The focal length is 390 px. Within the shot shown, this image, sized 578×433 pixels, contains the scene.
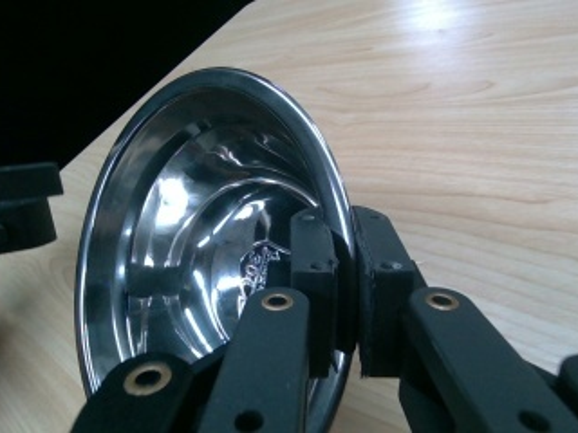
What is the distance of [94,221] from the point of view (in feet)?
0.597

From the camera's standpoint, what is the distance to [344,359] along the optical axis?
87 mm

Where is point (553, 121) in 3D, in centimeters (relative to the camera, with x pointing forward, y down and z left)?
(20.2, -5.1, -14.1)

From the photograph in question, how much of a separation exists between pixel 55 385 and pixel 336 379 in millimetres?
215

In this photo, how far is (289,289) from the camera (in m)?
0.075

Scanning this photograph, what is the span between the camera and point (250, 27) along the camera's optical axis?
51.6 centimetres

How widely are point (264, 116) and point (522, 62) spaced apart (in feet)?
0.671

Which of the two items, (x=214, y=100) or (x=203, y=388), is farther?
(x=214, y=100)

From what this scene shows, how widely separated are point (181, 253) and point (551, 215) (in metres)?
0.170

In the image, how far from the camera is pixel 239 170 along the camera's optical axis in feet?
0.582

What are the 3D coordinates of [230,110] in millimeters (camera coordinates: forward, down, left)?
(151, -40, 22)

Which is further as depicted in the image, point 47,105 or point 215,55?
point 47,105

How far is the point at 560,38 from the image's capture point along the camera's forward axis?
0.244 meters

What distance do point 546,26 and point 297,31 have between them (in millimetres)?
257

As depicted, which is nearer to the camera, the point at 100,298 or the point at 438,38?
the point at 100,298

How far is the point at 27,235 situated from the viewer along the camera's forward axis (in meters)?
0.187

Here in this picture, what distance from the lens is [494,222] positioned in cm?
17.8

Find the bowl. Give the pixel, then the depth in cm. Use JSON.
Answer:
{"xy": [194, 224], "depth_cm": 18.9}
